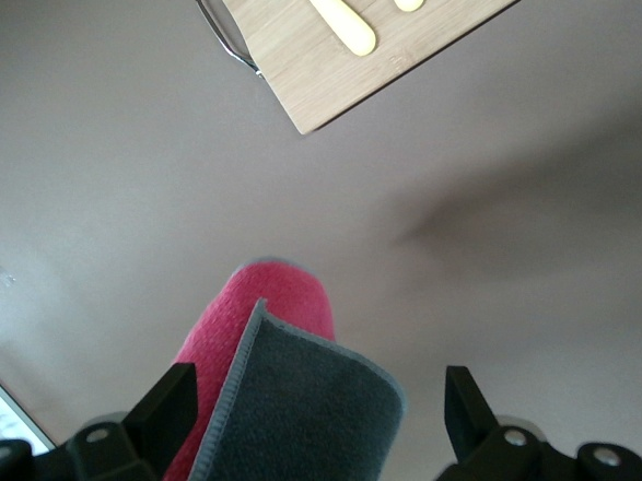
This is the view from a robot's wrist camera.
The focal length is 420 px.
To point right at the wooden cutting board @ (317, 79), I need to shift 16 mm to the left and 154 mm up.
In the pointing direction, the distance still to close between the jaws and the wooden cutting board is 204 mm.
